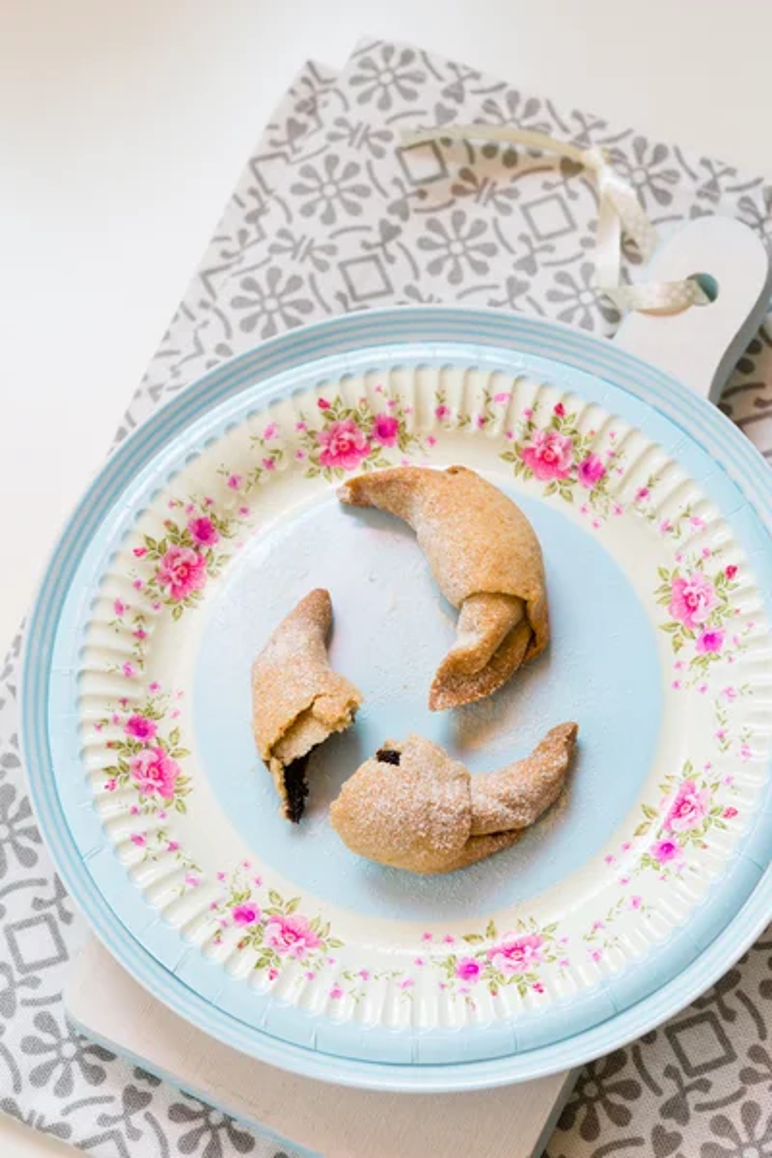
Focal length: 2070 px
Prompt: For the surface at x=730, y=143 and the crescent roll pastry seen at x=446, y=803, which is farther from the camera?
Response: surface at x=730, y=143

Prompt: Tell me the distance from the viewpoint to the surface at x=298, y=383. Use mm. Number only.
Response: 653

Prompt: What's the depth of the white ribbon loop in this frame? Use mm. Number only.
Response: 686

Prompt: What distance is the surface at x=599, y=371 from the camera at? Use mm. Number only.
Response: 642

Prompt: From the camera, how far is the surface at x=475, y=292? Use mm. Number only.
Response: 692

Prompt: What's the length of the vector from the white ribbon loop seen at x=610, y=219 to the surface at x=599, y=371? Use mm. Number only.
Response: 71

